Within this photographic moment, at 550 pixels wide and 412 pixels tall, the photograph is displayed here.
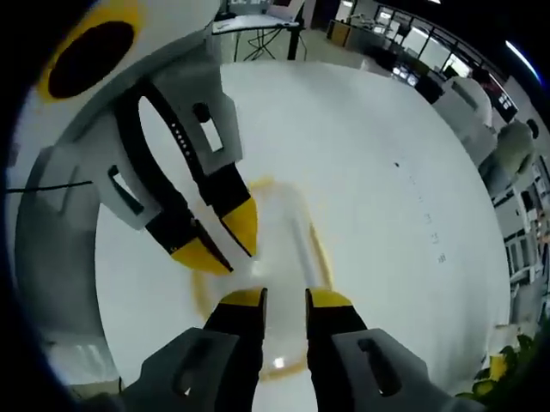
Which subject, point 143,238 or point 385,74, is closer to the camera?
point 143,238

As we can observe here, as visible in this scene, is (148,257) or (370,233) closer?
(148,257)

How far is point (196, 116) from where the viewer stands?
0.062 m

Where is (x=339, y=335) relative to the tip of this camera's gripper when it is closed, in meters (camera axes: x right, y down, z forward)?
(0.012, -0.005, -0.070)

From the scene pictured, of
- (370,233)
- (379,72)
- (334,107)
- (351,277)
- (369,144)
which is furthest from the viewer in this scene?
(379,72)

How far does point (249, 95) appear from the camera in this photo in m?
0.349

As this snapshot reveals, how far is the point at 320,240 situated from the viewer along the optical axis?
0.754 ft

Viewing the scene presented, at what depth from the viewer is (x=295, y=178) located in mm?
266

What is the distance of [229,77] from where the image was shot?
387mm

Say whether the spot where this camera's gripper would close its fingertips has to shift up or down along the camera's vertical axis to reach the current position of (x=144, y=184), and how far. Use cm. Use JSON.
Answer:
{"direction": "up", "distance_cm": 6.6}

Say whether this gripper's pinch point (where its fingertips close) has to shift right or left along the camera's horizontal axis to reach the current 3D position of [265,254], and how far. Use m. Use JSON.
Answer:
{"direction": "left", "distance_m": 0.030}

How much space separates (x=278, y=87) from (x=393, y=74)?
4.419 m

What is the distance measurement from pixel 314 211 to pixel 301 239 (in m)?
0.045

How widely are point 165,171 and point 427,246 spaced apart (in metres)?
0.467

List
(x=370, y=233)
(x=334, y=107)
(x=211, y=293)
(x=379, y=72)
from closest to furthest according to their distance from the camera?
(x=211, y=293)
(x=370, y=233)
(x=334, y=107)
(x=379, y=72)

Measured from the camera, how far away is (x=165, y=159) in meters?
0.258

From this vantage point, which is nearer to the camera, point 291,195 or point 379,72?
point 291,195

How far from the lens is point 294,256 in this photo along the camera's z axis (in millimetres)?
219

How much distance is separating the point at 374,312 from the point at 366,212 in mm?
149

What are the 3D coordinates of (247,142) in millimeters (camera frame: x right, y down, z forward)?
(-56, -112, 286)

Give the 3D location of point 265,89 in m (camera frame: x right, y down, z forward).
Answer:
(-0.040, -0.285, 0.366)

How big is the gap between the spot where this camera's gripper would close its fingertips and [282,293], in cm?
8.4

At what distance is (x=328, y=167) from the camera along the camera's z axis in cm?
28.1

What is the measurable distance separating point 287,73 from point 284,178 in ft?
1.261

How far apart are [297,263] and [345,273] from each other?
0.064 m

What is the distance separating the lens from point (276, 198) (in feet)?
0.815

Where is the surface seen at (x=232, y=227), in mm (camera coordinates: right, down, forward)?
(-27, 10, 97)
